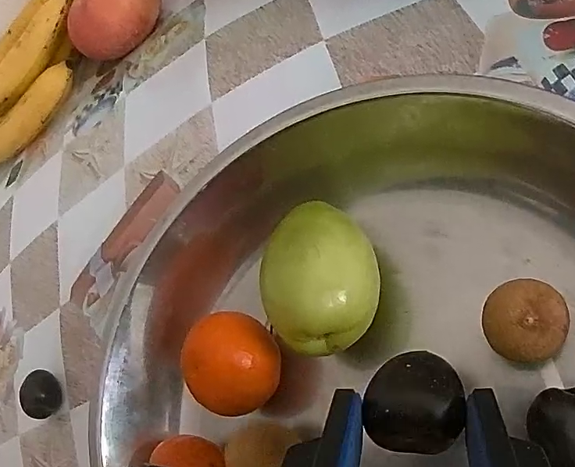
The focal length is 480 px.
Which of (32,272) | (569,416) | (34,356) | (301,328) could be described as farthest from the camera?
(32,272)

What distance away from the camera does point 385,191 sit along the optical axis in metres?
0.171

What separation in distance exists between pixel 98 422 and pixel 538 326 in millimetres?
162

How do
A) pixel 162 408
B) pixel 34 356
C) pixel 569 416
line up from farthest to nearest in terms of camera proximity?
pixel 34 356 > pixel 162 408 > pixel 569 416

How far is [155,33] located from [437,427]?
31.7 cm

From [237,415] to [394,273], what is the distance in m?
0.074

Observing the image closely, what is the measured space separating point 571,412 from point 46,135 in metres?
0.394

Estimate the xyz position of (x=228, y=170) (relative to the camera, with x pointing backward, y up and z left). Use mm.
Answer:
(-177, 23, 22)

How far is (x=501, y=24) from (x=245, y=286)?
154 mm

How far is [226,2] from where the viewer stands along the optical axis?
28.6 cm

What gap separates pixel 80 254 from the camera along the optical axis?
0.866ft

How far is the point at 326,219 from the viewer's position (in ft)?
0.495

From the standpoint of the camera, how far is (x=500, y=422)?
0.091 meters

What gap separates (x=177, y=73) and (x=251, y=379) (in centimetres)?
19.7

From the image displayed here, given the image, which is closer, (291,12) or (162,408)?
(162,408)

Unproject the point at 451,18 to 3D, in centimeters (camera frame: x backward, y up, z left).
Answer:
(-19.4, 10.0, -6.9)

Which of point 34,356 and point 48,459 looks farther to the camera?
point 34,356

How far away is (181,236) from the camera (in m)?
0.184

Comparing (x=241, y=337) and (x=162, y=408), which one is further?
(x=162, y=408)

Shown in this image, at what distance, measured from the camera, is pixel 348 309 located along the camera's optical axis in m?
0.136

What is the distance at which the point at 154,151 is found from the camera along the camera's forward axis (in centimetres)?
25.7

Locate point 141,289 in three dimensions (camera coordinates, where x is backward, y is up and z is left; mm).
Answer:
(-184, -21, 58)

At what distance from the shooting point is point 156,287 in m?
0.185
